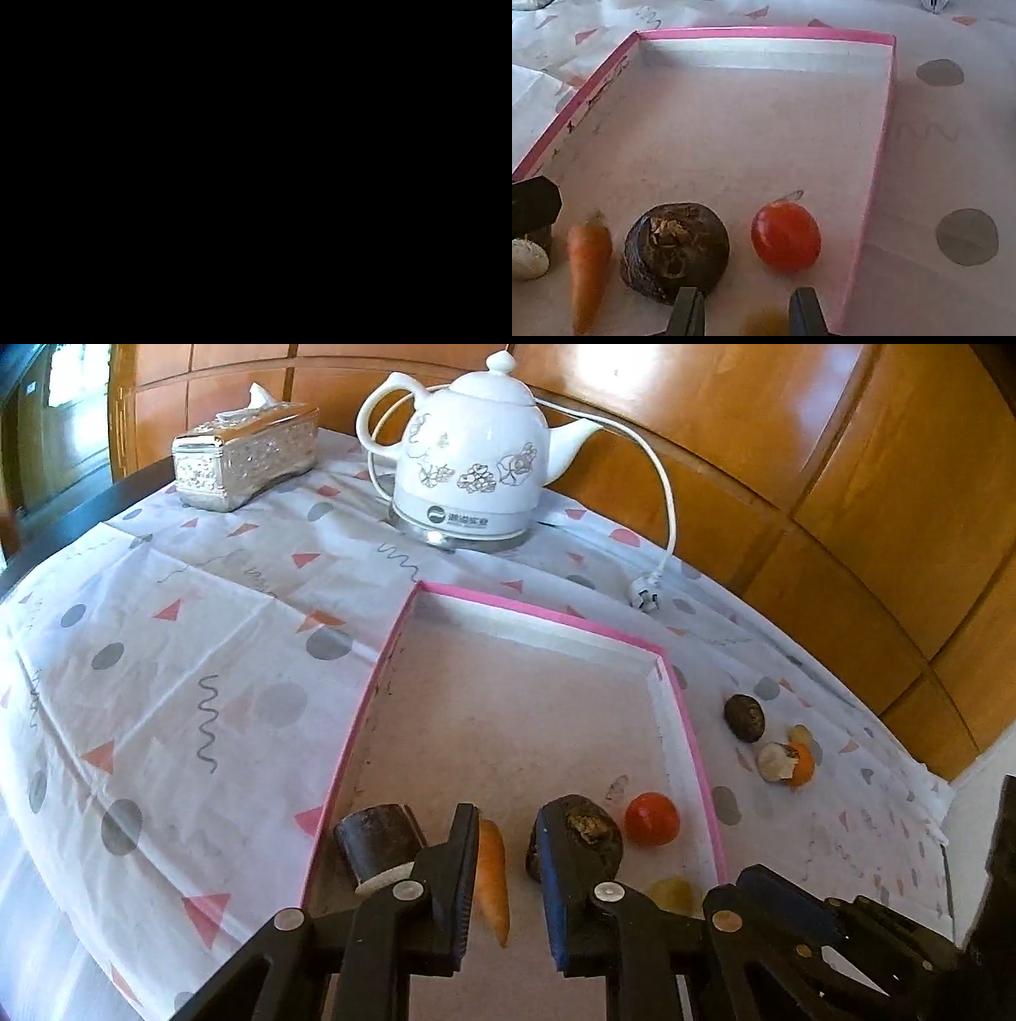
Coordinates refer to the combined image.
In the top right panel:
the dark round fruit near x=677, y=249 aperture needed: 0.045 metres
the pink-rimmed tray near x=756, y=36 vs the carrot near x=588, y=270 farther: the pink-rimmed tray
the red tomato near x=786, y=235 camera range: 0.174 metres
